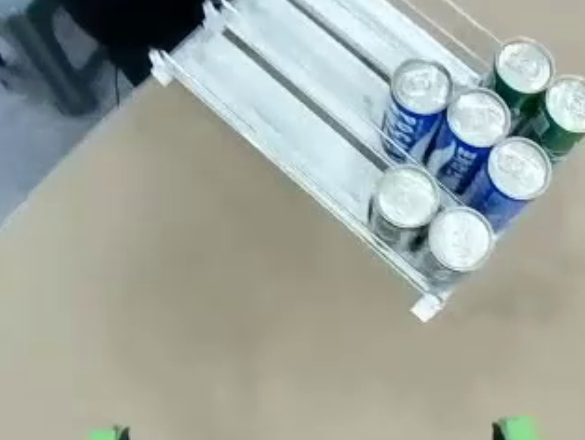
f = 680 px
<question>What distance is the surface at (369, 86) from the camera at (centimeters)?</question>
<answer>67.7 centimeters</answer>
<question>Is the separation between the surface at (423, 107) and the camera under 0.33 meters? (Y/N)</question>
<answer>N</answer>
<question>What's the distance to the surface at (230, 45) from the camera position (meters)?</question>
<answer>0.696 meters</answer>
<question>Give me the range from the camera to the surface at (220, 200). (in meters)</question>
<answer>0.664 meters</answer>
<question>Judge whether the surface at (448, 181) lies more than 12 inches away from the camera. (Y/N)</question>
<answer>Y</answer>
